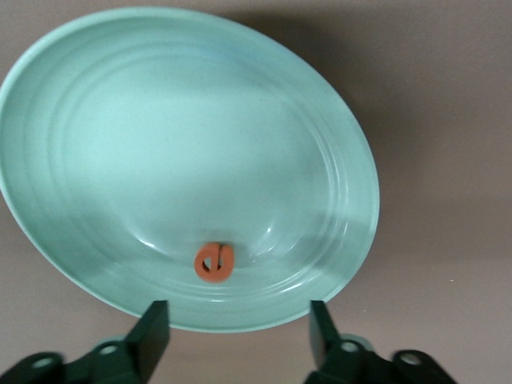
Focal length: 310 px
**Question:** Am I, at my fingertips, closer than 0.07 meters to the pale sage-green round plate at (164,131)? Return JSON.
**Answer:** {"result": false}

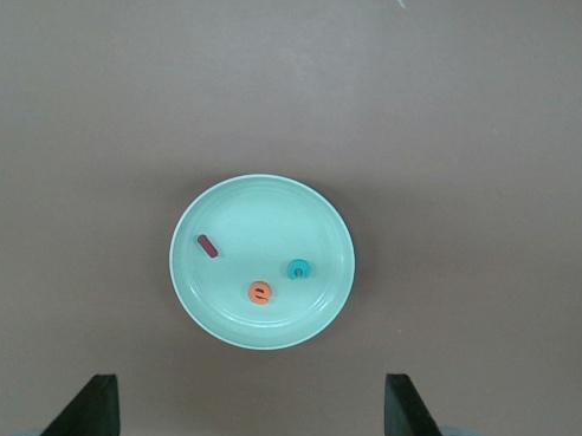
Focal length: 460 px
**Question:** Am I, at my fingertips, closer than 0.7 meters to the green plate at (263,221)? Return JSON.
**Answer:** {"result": true}

